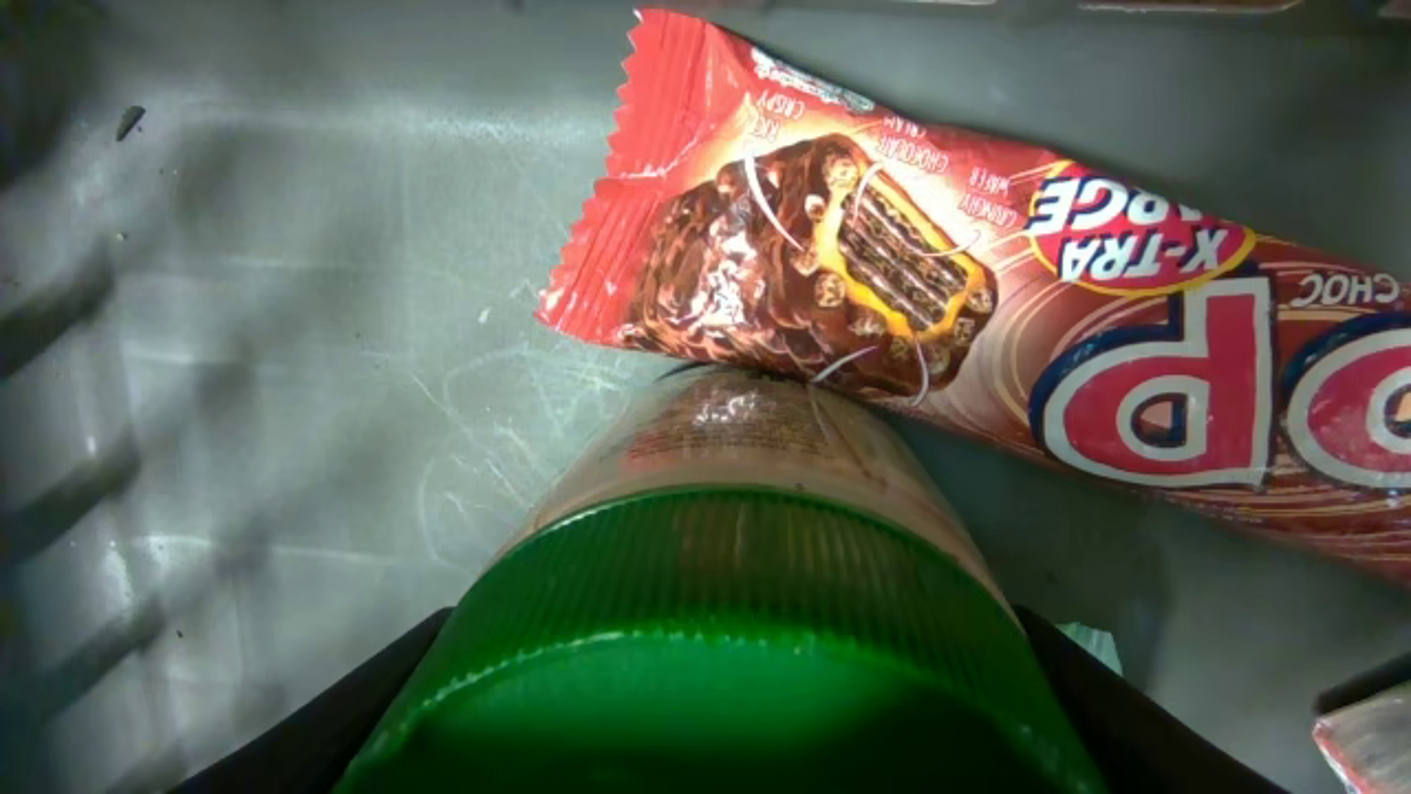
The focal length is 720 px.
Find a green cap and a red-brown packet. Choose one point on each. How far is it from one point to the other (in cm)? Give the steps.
Green cap: pixel (722, 638), depth ~ 5.2 cm
Red-brown packet: pixel (834, 243), depth ~ 10.6 cm
Gap across the image ~ 4.4 cm
Depth gap = 10.6 - 5.2 = 5.4 cm
Total distance = sqrt(gap across the image**2 + depth gap**2) = sqrt(4.4**2 + 5.4**2) = 7.0 cm
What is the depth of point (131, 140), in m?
0.126
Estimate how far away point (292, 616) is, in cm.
14.7
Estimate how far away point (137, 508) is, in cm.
14.4
